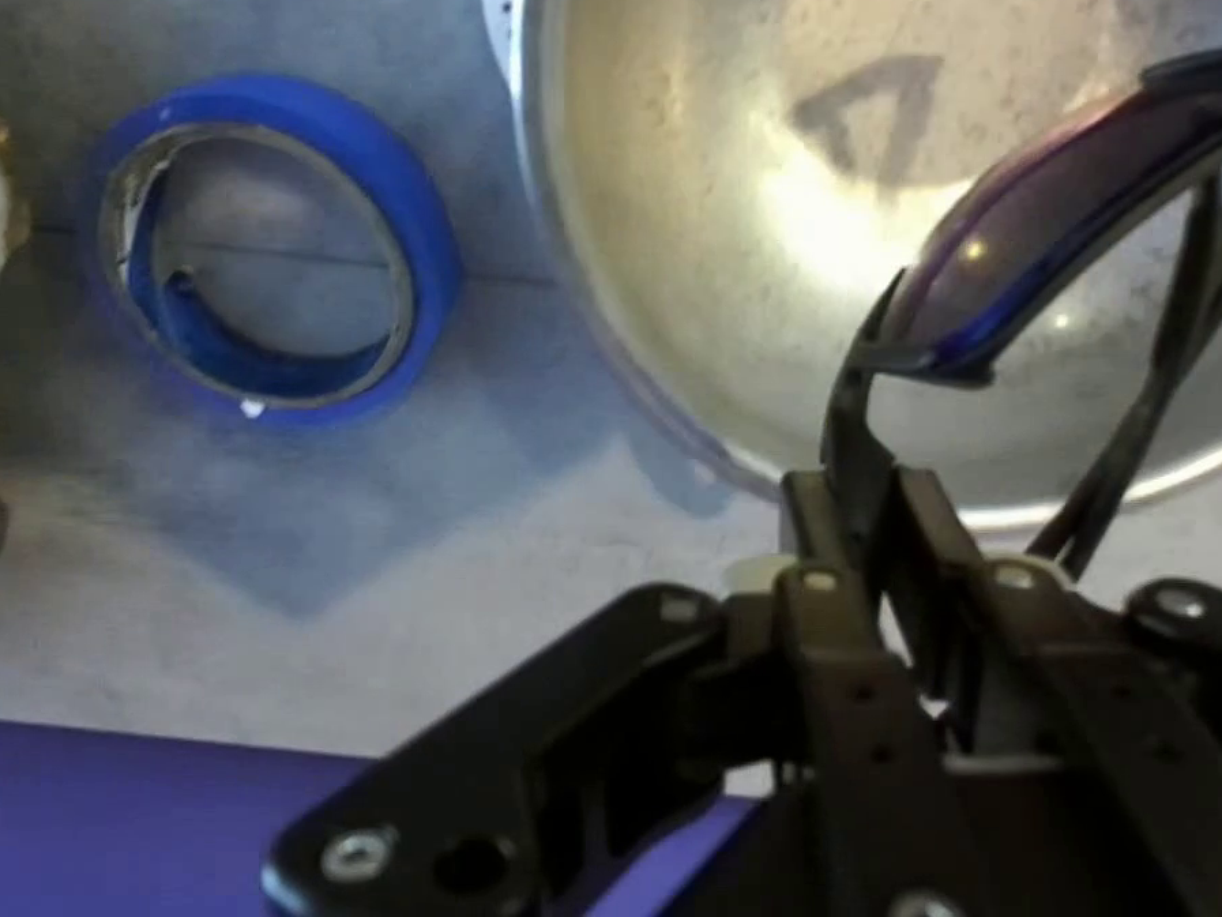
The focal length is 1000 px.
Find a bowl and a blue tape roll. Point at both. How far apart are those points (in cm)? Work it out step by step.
Bowl: at (778, 83), depth ≈ 25.2 cm
Blue tape roll: at (282, 111), depth ≈ 24.4 cm
Difference across the image ≈ 12.2 cm
Depth difference = 25.2 - 24.4 = 0.8 cm
Total distance = √(difference across the image² + depth difference²) = √(12.2² + 0.8²) = 12.2 cm
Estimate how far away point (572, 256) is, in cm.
19.7
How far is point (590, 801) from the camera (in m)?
0.103
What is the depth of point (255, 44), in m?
0.257
